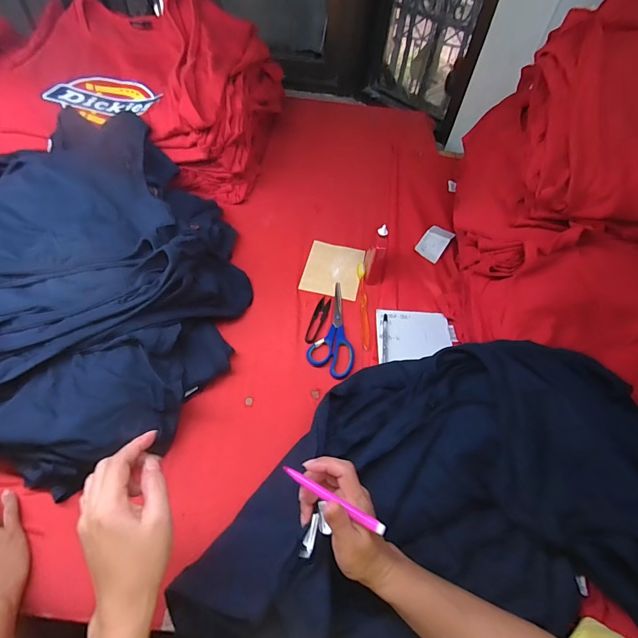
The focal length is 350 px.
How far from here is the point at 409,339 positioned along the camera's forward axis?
1.962 ft

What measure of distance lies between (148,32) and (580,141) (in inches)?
34.81

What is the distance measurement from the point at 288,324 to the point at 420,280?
26.9 centimetres

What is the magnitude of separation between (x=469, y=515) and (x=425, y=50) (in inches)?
55.20

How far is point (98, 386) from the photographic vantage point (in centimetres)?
44.5

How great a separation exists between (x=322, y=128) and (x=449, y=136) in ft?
1.237

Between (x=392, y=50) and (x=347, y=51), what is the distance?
15.3 cm

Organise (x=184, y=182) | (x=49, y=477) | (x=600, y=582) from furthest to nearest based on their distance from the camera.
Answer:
(x=184, y=182)
(x=49, y=477)
(x=600, y=582)

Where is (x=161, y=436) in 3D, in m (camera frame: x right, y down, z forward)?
(-0.205, 0.154, 0.460)

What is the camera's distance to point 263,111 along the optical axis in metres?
0.769

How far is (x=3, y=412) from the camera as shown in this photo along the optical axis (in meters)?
0.415

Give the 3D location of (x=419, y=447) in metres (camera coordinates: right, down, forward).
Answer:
(0.131, 0.169, 0.462)

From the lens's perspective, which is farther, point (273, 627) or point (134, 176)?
point (134, 176)

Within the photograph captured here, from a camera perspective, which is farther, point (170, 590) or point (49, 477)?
point (49, 477)

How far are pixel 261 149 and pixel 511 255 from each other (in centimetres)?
58.0

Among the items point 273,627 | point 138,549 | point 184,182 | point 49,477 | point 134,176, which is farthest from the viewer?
point 184,182

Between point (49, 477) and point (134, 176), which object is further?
point (134, 176)

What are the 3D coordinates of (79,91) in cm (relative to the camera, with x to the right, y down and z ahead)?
(-49.4, -46.9, 72.7)

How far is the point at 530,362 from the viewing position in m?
0.462

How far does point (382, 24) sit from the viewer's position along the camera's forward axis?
1.107 m

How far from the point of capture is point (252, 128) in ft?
2.380

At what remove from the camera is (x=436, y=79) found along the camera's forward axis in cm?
127.2

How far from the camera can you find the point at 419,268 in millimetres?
693
